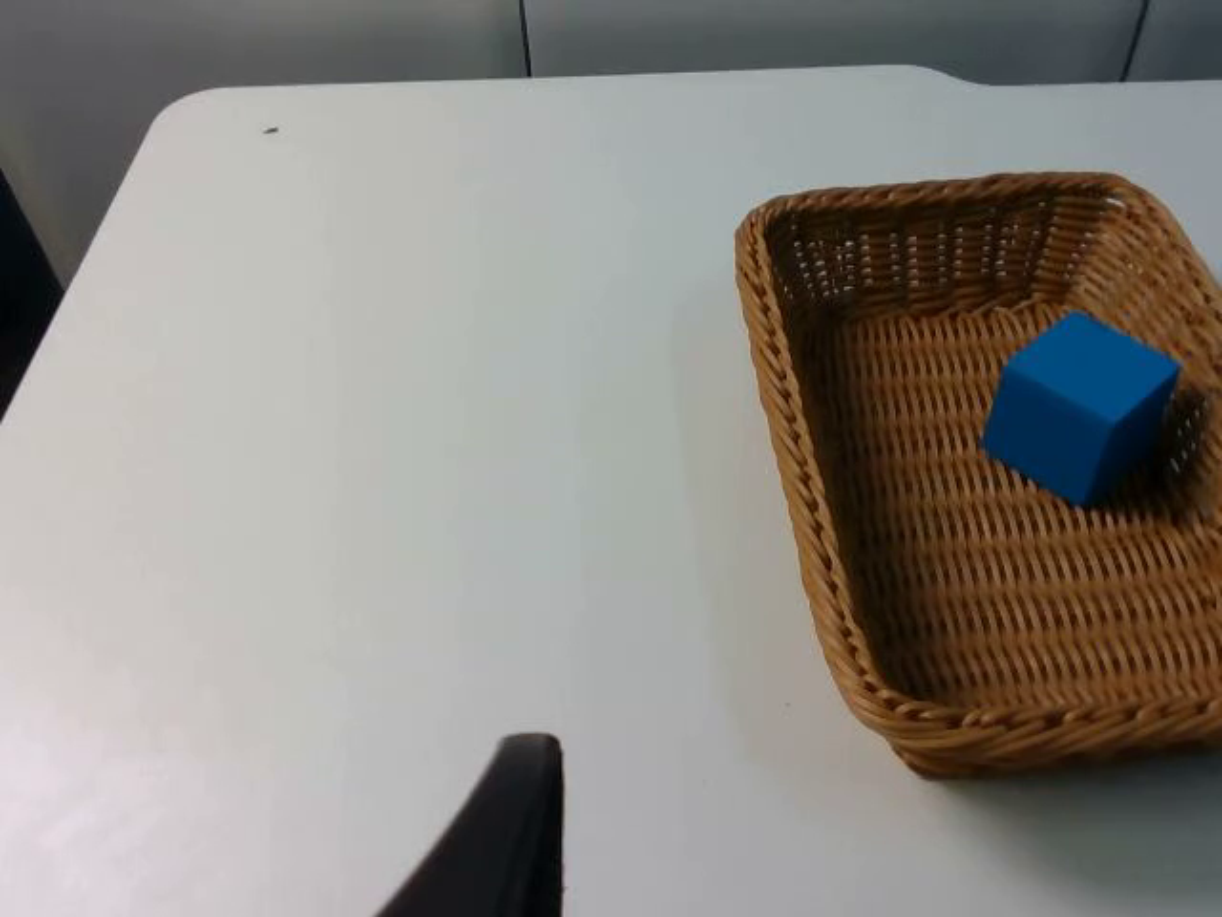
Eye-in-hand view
(1) To pick up the blue cube, how wide is it across? In cm, please. Tell me briefly.
Solution: 7.3 cm, roughly.
(2) Estimate depth: the basket. In cm, please. Tell me briefly.
Solution: I'd say 46.5 cm.
